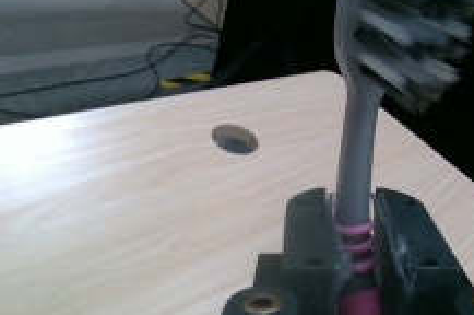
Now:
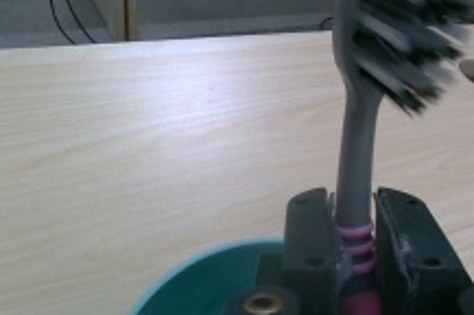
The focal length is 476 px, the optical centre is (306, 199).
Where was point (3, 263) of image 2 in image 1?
out of view
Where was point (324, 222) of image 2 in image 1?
on the gripper
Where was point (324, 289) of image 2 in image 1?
on the gripper
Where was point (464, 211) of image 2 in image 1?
[189, 288]
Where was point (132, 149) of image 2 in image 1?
out of view
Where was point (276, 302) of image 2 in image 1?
on the gripper
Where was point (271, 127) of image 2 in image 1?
out of view
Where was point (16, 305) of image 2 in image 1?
out of view
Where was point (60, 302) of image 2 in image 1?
out of view
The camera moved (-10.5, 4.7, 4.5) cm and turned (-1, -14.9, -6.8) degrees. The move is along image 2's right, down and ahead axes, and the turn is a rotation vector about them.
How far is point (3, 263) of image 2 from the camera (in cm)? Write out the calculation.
Match in image 1: out of view, so can't triangulate
Depth by eye: about 21.6 cm
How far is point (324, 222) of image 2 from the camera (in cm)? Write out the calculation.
Match in image 1: it moves with the camera, so can't triangulate
Depth by eye: about 9.2 cm
